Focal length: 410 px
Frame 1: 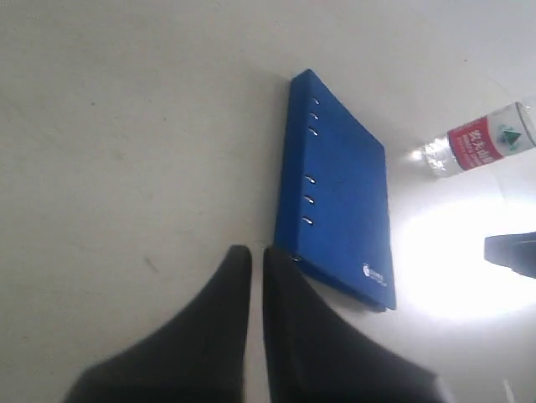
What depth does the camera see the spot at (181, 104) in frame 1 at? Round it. About 30 cm.
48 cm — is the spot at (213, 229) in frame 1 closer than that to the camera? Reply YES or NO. YES.
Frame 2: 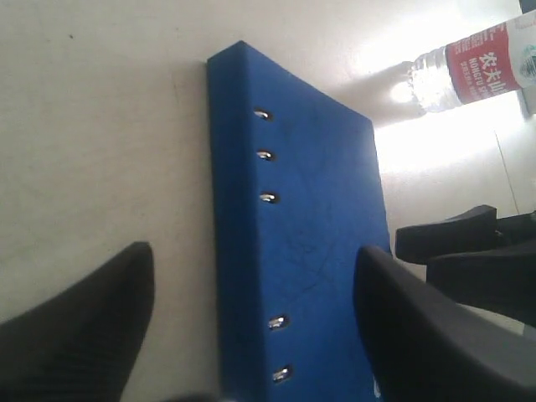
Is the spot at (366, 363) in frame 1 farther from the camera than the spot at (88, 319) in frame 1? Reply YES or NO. NO.
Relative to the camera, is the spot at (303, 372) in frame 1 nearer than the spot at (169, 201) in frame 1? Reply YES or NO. YES.
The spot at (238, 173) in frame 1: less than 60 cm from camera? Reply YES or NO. YES.
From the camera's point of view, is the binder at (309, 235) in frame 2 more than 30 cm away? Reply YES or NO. NO.
